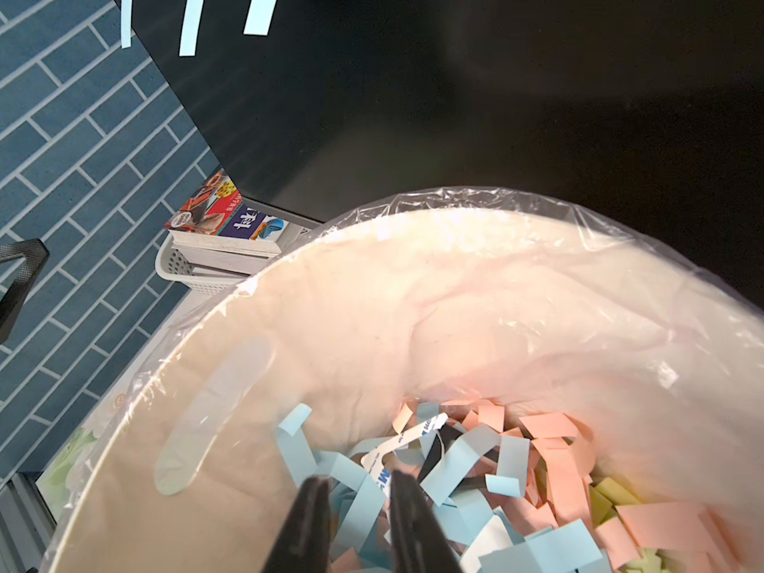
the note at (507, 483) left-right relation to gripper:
right
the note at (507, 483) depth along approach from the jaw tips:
10 centimetres
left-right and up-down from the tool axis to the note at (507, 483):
10 centimetres right, 14 centimetres down
